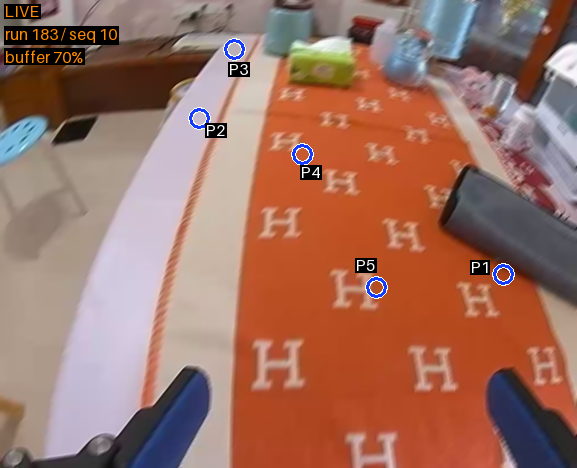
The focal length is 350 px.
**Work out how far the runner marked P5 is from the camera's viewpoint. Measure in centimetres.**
36.4 centimeters.

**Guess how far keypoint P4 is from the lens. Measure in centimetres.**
51.7 centimeters.

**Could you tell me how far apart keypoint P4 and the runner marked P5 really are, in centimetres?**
24.4 centimeters.

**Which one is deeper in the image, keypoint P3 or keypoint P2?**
Keypoint P3.

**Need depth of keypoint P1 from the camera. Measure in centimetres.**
39.0 centimeters.

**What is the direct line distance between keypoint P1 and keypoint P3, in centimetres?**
80.6 centimeters.

